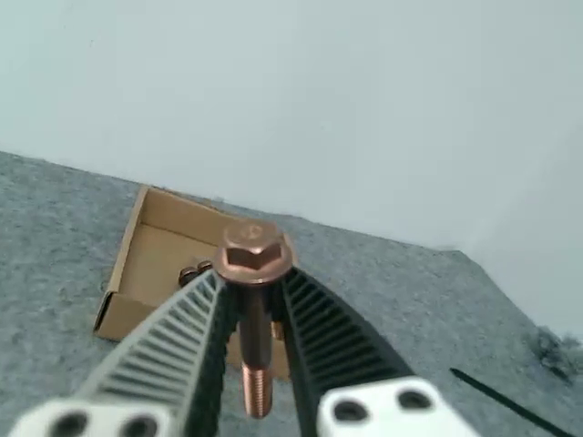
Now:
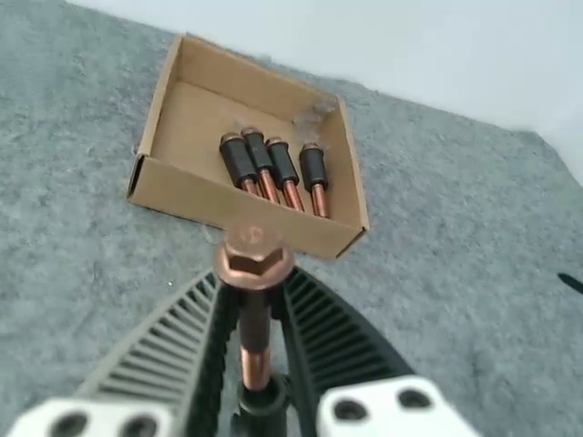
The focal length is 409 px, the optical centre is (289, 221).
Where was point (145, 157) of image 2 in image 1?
[113, 293]
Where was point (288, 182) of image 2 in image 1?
hidden
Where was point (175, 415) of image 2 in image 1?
on the gripper
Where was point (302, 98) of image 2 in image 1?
hidden
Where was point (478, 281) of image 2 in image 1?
hidden
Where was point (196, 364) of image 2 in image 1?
on the gripper
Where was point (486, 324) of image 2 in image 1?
hidden
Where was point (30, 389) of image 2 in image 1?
out of view
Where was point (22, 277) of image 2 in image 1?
out of view
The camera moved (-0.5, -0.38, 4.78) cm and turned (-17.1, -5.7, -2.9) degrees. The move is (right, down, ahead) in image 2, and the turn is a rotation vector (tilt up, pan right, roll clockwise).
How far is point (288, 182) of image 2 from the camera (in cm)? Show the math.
In image 1: hidden, so can't triangulate
Depth by eye ≈ 35.3 cm
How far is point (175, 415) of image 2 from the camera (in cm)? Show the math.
In image 1: it moves with the camera, so can't triangulate
Depth by eye ≈ 7.3 cm
